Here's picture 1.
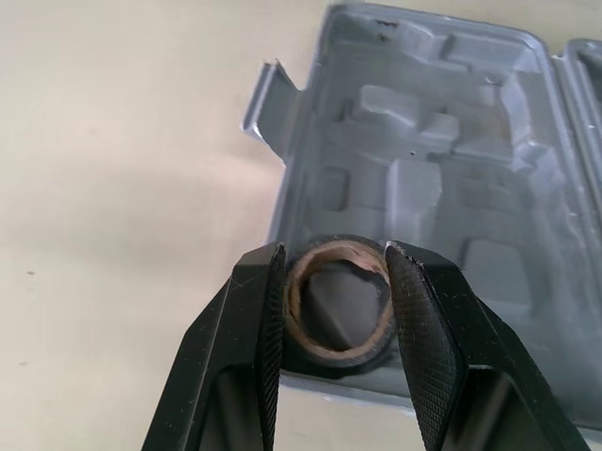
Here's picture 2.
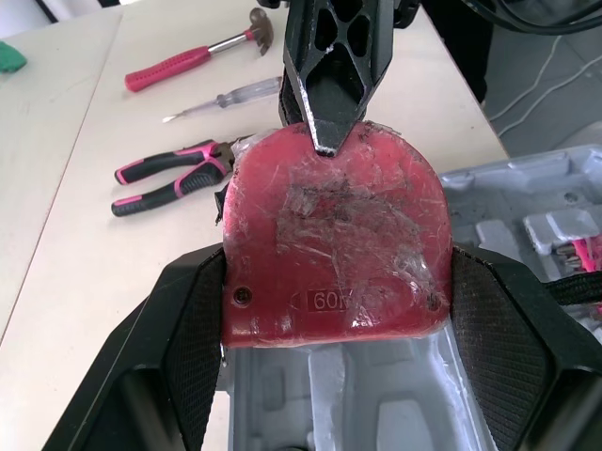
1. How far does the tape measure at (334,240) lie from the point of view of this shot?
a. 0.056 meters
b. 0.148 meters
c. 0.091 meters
c
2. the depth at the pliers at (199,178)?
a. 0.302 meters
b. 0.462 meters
a
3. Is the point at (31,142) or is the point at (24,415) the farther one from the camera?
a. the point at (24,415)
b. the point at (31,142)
b
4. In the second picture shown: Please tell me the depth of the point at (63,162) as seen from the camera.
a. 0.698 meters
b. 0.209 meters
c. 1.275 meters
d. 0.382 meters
d
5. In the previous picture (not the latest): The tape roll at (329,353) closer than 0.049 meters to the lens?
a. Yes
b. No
b
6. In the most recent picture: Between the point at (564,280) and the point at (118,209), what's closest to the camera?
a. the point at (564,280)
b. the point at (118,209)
a
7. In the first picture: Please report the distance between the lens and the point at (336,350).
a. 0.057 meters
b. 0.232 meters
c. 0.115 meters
c
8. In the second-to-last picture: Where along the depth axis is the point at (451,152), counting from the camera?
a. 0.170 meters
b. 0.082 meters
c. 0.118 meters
a
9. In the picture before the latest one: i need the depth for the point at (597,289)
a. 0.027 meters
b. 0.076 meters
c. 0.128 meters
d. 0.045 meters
c
